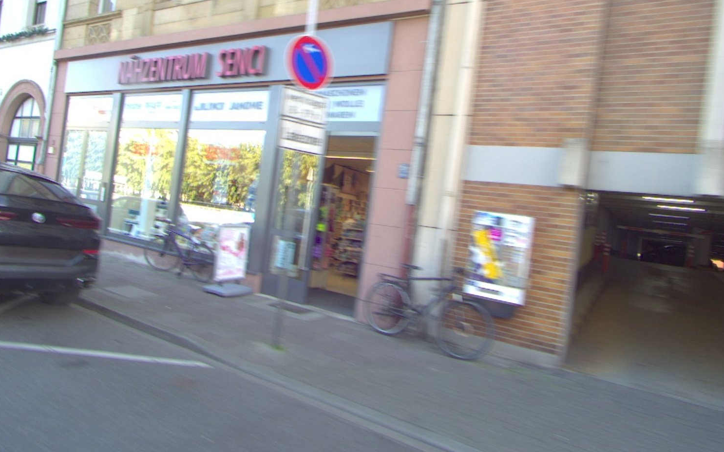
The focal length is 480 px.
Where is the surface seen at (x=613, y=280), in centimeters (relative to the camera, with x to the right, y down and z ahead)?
(618, 129, 1213)

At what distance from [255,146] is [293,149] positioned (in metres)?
8.27

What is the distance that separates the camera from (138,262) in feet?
32.5

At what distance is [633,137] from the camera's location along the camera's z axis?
18.7 ft

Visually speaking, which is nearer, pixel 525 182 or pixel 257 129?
pixel 525 182

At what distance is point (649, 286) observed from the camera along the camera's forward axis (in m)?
11.7

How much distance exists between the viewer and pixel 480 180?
640cm

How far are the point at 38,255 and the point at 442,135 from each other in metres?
5.08

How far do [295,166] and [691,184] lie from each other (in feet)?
29.8

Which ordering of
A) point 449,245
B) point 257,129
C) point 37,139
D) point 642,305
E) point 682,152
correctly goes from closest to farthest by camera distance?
point 682,152 → point 449,245 → point 257,129 → point 642,305 → point 37,139

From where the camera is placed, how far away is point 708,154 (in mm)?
5027

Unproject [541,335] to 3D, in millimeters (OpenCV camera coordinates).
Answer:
(2153, 1268, 5905)

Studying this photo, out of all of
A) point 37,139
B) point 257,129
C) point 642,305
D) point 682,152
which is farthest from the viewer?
point 37,139

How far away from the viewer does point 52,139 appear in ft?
39.5

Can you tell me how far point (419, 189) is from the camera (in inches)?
268

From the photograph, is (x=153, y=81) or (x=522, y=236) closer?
(x=522, y=236)

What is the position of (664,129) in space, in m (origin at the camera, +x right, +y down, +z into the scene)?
(3.39, -1.05, 5.54)

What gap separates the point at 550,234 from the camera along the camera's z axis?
5.92m

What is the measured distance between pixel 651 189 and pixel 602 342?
8.71ft

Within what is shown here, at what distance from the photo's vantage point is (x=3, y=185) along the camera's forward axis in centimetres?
622

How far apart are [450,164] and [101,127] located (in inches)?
345

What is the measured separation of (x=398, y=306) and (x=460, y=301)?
1004mm

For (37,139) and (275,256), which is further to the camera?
(37,139)
